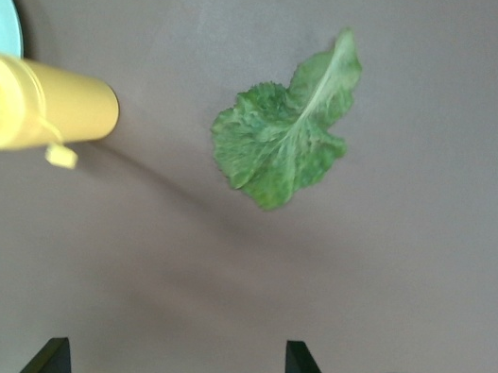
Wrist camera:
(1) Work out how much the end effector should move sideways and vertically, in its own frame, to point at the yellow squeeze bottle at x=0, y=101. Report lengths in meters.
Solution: Move 0.115 m to the left and 0.122 m up.
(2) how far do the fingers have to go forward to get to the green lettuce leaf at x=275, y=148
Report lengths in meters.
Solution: That'd be 0.207 m.
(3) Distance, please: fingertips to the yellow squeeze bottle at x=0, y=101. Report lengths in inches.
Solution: About 7.2 in.
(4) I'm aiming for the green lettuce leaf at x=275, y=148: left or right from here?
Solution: The green lettuce leaf at x=275, y=148? right.
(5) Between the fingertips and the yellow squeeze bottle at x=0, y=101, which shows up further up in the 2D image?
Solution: The yellow squeeze bottle at x=0, y=101 is further up in the 2D image.
